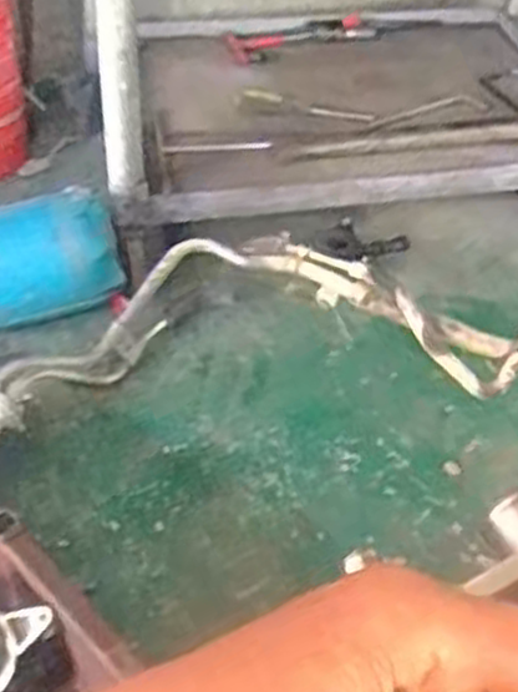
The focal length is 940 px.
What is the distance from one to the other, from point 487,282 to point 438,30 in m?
0.441

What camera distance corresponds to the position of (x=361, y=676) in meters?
0.188

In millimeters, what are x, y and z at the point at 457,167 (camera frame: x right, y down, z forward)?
(247, -221, 1156)

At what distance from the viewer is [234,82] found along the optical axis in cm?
127.8

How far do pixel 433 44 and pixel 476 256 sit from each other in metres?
0.373

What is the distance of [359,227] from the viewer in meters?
1.217

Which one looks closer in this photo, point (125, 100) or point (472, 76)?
point (125, 100)

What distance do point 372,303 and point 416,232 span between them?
0.862 feet

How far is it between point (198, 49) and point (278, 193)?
0.310 meters

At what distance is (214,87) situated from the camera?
125.8cm

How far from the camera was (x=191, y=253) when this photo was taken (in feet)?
3.613

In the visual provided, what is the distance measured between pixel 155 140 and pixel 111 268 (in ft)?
0.546

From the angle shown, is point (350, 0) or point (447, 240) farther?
point (350, 0)

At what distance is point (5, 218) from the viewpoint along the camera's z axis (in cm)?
104.2

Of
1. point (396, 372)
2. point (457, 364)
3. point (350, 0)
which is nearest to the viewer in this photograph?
point (457, 364)

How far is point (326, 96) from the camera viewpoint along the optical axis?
132.9 cm

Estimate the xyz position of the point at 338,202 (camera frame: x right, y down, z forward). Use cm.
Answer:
(9.7, -17.5, 114.5)

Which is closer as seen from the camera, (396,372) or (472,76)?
(396,372)

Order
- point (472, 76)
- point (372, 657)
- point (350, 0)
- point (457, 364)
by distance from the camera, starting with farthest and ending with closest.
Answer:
point (350, 0)
point (472, 76)
point (457, 364)
point (372, 657)

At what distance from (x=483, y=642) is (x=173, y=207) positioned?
94.6 centimetres

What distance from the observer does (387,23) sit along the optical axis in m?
1.391

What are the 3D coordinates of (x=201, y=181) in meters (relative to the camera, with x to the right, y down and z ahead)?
(-0.069, -0.196, 1.119)

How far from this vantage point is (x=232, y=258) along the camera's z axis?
1.091 meters
